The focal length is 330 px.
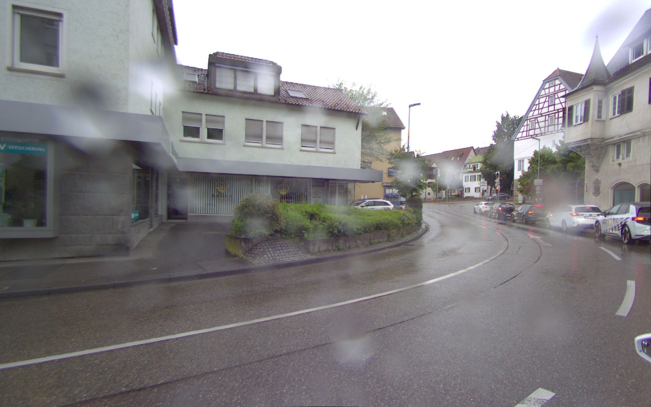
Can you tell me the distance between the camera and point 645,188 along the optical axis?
64.3 ft

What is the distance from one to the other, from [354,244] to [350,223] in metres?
0.76

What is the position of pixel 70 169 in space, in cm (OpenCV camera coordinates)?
(-645, -88, 835)

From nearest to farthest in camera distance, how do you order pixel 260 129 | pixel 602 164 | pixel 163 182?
1. pixel 163 182
2. pixel 260 129
3. pixel 602 164

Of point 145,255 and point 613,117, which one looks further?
point 613,117

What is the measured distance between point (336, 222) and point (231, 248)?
367 centimetres

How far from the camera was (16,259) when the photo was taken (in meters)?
7.95

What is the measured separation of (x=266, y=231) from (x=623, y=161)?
2375 centimetres

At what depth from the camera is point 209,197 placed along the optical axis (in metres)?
18.3

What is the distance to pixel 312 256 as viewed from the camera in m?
9.83

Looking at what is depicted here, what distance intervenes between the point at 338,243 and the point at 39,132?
842cm

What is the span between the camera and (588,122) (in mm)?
22904

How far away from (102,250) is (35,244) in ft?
4.62

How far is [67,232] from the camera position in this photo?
837 cm

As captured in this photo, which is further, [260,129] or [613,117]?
[613,117]

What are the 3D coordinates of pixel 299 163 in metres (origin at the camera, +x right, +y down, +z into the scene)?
(-1.59, -2.33, 18.99)

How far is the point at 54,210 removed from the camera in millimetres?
8169

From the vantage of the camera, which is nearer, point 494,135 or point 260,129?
point 260,129

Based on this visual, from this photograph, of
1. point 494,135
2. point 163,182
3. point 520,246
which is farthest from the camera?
point 494,135

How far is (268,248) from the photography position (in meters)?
9.44

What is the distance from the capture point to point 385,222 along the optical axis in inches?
550

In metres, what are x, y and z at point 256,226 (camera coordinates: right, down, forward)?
(-2.05, 0.56, 9.55)

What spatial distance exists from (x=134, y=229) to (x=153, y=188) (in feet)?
25.5
